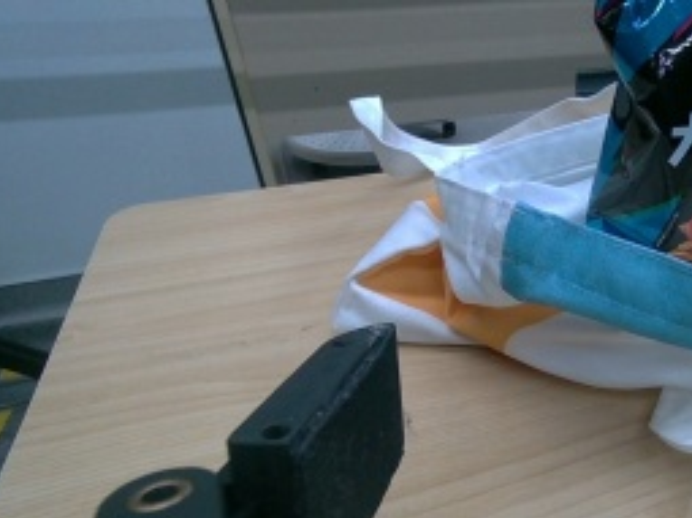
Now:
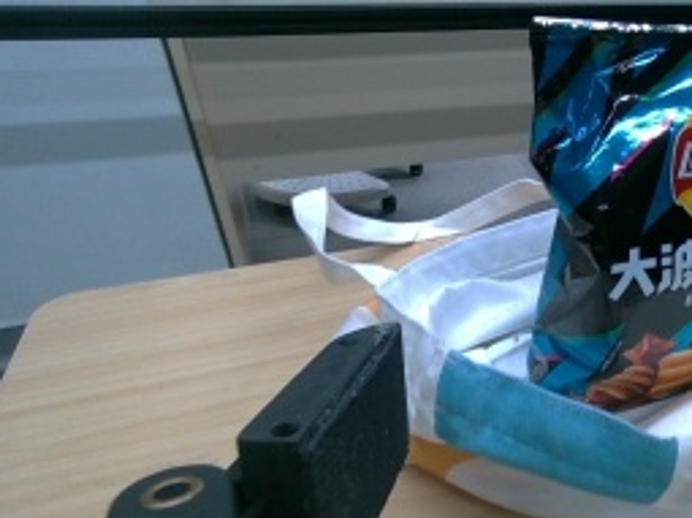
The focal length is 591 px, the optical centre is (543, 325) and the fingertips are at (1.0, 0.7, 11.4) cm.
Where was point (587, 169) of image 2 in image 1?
[652, 25]
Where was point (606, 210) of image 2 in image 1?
[668, 69]
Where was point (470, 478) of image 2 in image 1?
[529, 347]
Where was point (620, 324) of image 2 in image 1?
[677, 194]
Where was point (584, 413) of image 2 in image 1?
[648, 256]
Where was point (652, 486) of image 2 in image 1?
out of view
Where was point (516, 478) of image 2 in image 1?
[575, 340]
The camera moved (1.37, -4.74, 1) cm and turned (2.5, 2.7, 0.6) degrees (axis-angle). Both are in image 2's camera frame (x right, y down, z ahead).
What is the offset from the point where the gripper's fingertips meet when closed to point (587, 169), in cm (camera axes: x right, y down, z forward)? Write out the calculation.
Same point in image 1: (652, 25)
Lens distortion: small
Corrected for the turn = (652, 25) rotated by (-2.5, -2.7, -0.6) degrees = (619, 58)
Parallax in y = 58 - 169 = -111 px
Pixels from centre = 58 - 325 = -267 px
Depth = (focal length * move down - pixels from centre * move ahead) / parallax = (591 * (-4.74) - (-267) * 1) / (-111) = (-2801.34 - (-267)) / (-111) = -2534.34 / (-111) = 22.8 cm
Right of the camera = (x - centre x) * depth / focal length = (587 - 543) * 22.8 / 591 = 1.7 cm
Down from the camera = (y - centre y) * depth / focal length = (169 - 325) * 22.8 / 591 = -6.0 cm
Offset = (right, down, depth) - fingertips = (1.7, -6.0, 22.8) - (1.0, 0.7, 11.4) = (0.7, -6.7, 11.4) cm
Between the fingers? no
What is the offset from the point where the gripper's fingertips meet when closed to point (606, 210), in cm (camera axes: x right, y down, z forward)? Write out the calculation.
Same point in image 1: (668, 69)
Lens distortion: small
Corrected for the turn = (668, 69) rotated by (-2.5, -2.7, -0.6) degrees = (635, 100)
Parallax in y = 100 - 210 = -110 px
Pixels from centre = 100 - 325 = -225 px
Depth = (focal length * move down - pixels from centre * move ahead) / parallax = (591 * (-4.74) - (-225) * 1) / (-110) = (-2801.34 - (-225)) / (-110) = -2576.34 / (-110) = 23.4 cm
Right of the camera = (x - centre x) * depth / focal length = (606 - 543) * 23.4 / 591 = 2.5 cm
Down from the camera = (y - centre y) * depth / focal length = (210 - 325) * 23.4 / 591 = -4.6 cm
Offset = (right, down, depth) - fingertips = (2.5, -4.6, 23.4) - (1.0, 0.7, 11.4) = (1.5, -5.3, 12.0) cm
Between the fingers? no
